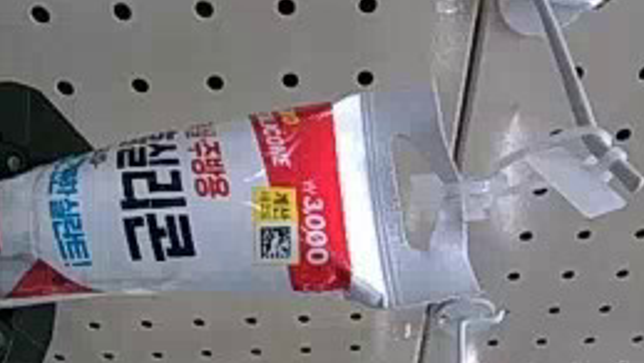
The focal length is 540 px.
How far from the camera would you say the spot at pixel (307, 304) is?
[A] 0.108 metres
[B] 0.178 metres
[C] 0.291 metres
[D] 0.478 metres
[C]
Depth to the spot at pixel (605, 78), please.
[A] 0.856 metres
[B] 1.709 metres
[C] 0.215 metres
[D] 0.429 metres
[C]
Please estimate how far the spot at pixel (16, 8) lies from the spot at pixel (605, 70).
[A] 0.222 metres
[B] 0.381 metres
[A]
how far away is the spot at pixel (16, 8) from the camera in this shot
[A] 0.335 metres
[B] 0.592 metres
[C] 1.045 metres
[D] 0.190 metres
[D]
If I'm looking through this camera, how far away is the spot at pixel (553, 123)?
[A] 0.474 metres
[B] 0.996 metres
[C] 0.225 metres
[C]
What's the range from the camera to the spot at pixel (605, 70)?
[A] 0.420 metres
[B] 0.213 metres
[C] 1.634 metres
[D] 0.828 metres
[B]
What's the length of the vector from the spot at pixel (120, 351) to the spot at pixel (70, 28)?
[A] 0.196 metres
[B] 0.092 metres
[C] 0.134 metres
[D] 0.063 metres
[A]
